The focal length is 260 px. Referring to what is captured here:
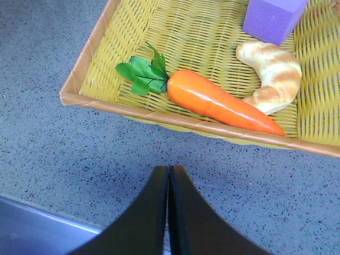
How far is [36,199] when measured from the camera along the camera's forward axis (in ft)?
0.884

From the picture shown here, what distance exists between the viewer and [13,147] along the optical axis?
296 mm

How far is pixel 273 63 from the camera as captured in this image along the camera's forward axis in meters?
0.309

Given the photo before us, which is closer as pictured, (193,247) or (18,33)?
(193,247)

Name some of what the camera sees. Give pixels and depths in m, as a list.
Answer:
- purple cube (273, 19): 0.340 m
- bread roll (273, 80): 0.299 m
- toy carrot (217, 101): 0.271 m

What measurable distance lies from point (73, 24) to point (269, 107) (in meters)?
0.301

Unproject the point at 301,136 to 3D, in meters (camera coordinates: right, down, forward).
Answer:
(0.141, 0.016, 0.281)

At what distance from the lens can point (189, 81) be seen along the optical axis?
11.12 inches

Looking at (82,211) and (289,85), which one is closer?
(82,211)

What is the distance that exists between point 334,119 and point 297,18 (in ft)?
0.557

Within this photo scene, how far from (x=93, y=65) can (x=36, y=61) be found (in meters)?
0.147

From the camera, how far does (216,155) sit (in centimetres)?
29.7

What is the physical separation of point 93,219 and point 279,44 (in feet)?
1.051

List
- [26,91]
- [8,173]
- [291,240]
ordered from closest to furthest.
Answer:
[291,240] → [8,173] → [26,91]

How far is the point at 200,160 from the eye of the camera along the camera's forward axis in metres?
0.293

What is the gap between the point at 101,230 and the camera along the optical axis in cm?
26.1

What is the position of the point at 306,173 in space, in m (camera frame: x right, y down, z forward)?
(0.153, 0.058, 0.293)

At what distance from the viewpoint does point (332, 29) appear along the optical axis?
32.5 centimetres
